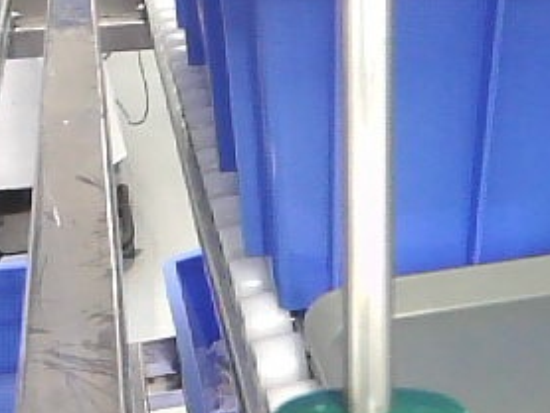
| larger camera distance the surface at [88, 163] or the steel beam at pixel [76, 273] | surface at [88, 163] |
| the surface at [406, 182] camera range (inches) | 16.4 |
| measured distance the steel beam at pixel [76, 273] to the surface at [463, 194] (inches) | 6.8 |
